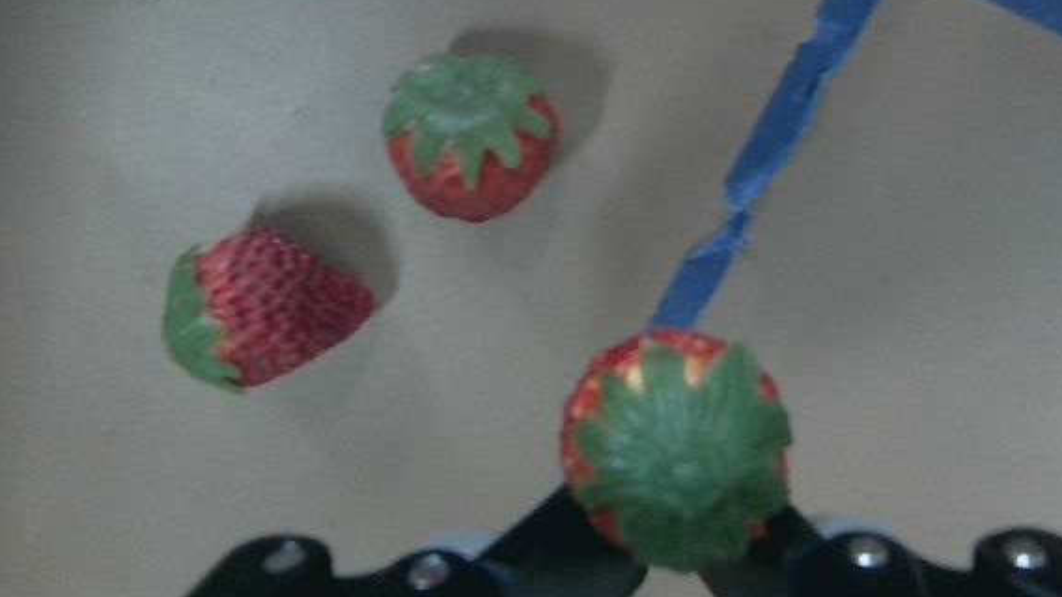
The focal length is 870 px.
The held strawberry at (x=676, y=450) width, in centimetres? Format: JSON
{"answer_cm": 3.2}
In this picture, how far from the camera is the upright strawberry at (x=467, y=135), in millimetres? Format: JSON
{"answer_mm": 149}
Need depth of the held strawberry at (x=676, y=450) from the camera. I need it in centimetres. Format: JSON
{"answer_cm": 11.4}
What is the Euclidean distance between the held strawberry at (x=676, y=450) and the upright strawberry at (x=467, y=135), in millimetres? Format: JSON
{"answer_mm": 64}
